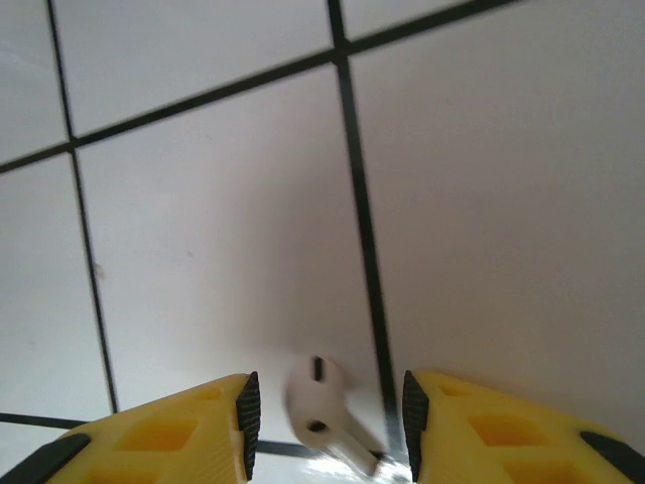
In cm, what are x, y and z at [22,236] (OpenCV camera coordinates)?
(-11.5, -0.4, 15.1)

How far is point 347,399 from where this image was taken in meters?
0.102

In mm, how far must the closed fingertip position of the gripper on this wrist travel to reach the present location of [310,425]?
20

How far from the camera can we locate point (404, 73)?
89 mm

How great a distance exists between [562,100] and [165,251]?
11.0 cm

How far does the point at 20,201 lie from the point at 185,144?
0.273ft

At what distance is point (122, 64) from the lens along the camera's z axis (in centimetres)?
12.3

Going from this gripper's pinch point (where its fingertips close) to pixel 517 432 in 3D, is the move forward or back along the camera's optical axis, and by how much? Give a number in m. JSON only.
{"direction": "back", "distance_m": 0.024}

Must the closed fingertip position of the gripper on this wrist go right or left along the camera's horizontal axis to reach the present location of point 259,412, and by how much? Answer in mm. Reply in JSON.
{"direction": "left", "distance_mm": 17}

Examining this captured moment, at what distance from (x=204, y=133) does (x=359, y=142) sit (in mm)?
46

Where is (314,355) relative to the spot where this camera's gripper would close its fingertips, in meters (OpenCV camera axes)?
(-0.004, -0.006, 0.011)

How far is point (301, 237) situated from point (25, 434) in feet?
0.502

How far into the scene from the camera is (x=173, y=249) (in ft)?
0.396

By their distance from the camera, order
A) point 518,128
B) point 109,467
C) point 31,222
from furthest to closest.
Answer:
point 31,222 > point 518,128 > point 109,467

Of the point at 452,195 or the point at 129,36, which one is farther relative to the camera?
the point at 129,36

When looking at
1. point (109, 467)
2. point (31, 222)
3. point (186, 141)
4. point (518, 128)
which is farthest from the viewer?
point (31, 222)

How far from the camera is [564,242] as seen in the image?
7.9 centimetres

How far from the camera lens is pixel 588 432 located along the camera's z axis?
0.204 feet

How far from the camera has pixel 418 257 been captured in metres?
0.091

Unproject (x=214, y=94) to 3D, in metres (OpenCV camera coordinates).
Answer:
(-0.030, -0.042, 0.110)

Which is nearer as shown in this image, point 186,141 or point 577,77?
point 577,77

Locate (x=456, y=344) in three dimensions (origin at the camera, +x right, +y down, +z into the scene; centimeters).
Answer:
(3.0, 2.2, 8.9)

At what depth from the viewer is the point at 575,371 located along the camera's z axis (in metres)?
0.080

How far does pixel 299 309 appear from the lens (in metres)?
0.105

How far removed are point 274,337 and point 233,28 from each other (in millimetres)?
84

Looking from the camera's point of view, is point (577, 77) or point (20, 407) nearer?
point (577, 77)

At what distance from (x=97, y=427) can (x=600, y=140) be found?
4.10 inches
